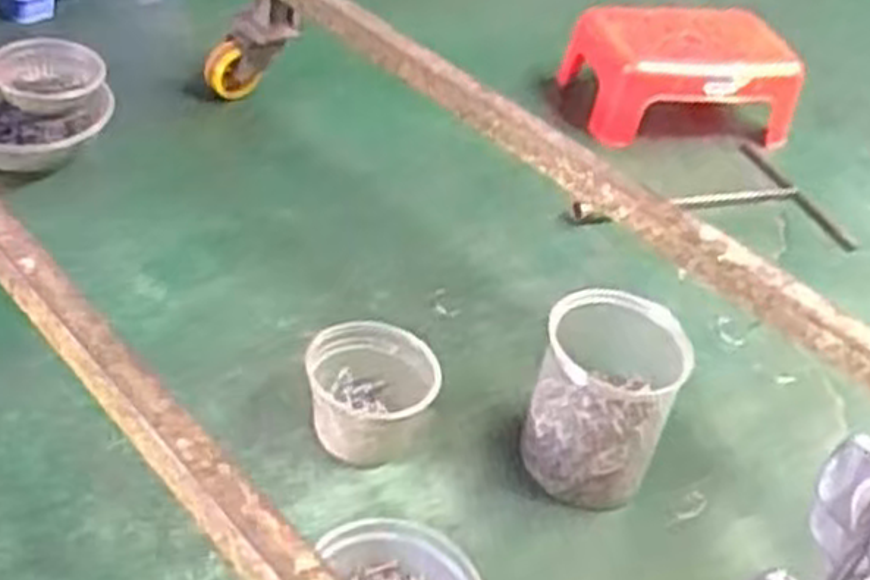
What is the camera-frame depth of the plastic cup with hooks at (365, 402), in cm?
88.9
